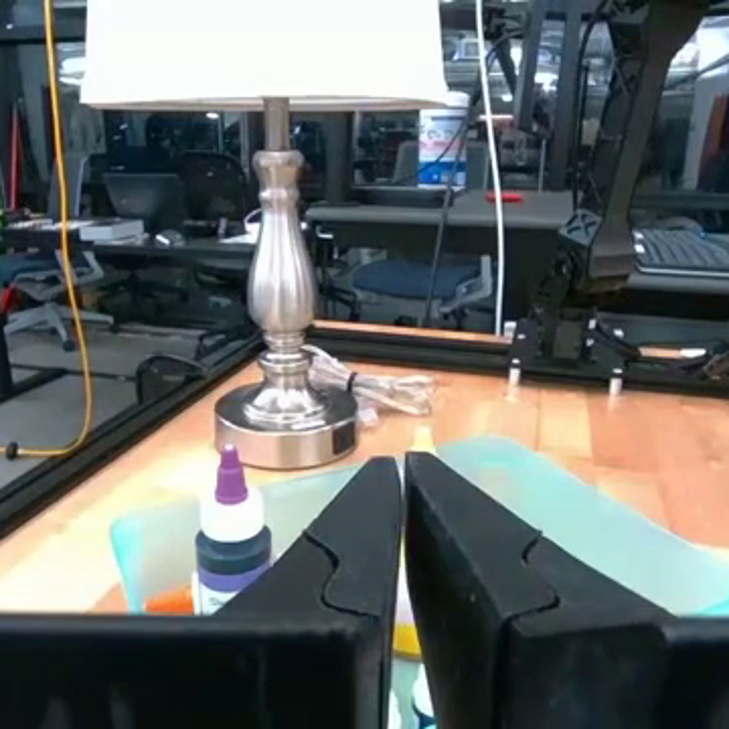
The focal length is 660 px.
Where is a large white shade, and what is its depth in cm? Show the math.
Pixel: (205, 53)
Endpoints: (86, 55), (440, 55)
Span in the image = 440 - 86 = 354 px
True span ≈ 26.4 cm
Distance from the camera = focal length · true span / span in the image = 660 · 26.4 / 354 = 49.2 cm
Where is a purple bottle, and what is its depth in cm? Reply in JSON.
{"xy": [231, 543], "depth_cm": 24.4}
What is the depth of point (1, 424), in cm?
226.4
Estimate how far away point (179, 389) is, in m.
0.64
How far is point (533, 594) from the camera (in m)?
0.06
